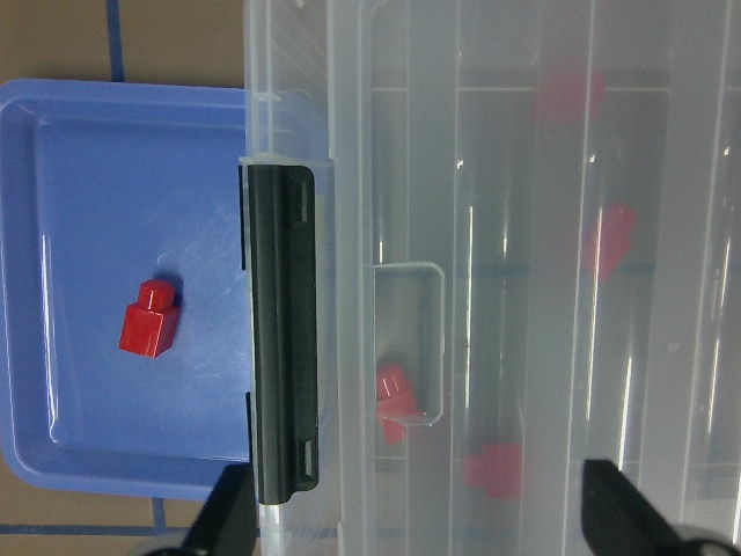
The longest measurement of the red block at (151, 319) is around 6.0 cm.
